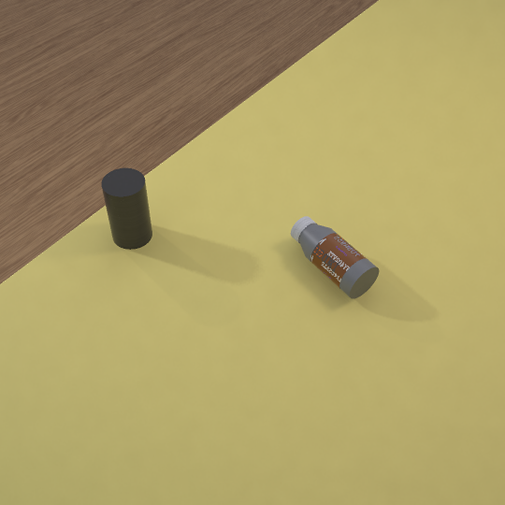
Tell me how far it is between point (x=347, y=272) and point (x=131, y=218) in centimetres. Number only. 23.9
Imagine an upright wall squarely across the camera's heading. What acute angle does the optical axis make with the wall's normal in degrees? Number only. 48
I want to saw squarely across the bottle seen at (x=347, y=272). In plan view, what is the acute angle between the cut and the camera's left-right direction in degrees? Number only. 40
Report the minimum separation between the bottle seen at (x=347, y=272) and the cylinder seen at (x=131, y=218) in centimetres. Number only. 16.0
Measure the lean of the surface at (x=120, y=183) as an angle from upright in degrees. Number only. 90
